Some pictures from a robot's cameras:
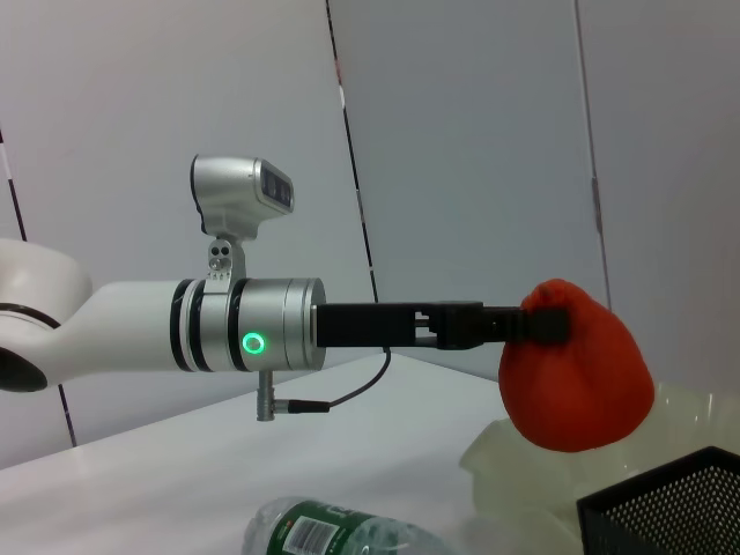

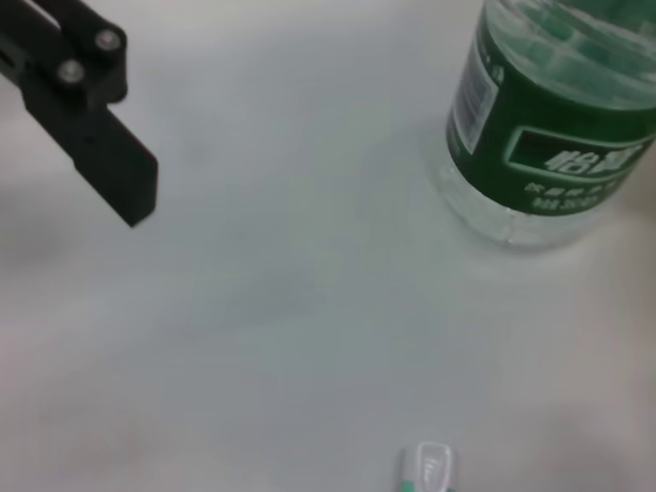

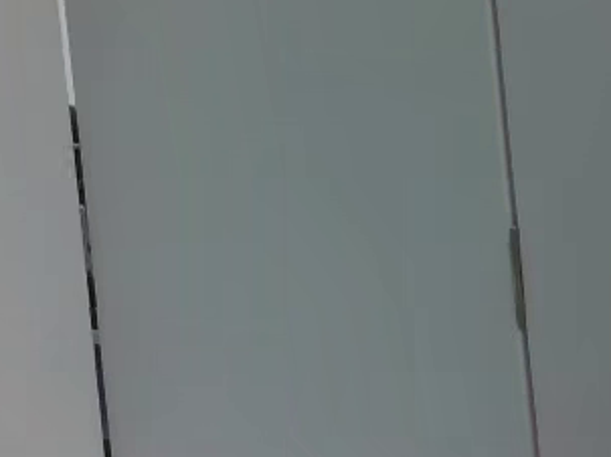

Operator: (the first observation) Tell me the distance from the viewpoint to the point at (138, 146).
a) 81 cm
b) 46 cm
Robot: a
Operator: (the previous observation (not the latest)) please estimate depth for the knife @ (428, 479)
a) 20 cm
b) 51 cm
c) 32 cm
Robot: a
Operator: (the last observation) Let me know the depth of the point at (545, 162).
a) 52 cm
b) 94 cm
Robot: a
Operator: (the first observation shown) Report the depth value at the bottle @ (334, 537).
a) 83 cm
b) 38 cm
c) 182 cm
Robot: b
